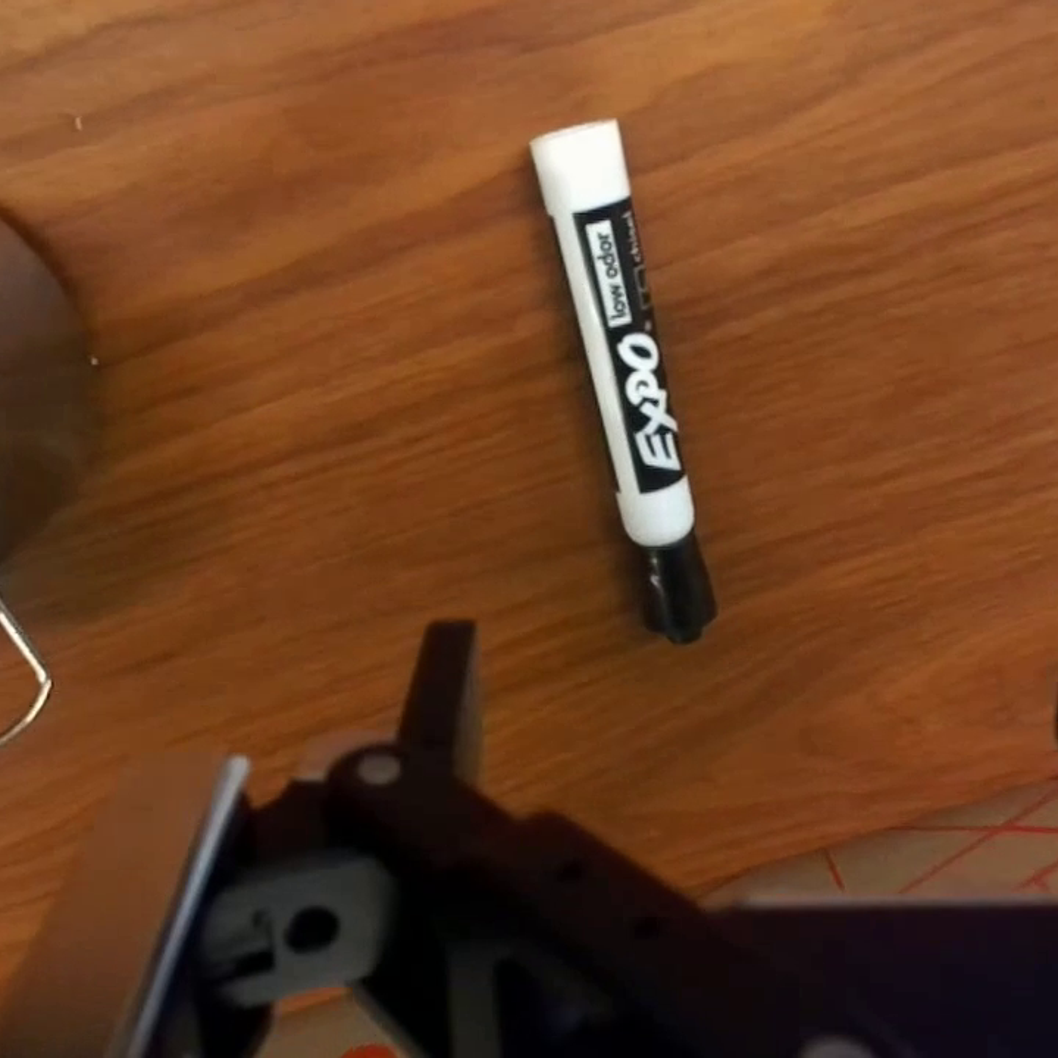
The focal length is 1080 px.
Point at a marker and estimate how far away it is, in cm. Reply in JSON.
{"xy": [578, 156], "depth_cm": 21.6}
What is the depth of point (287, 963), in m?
0.104
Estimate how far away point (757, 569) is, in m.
0.269
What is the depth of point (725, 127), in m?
0.231
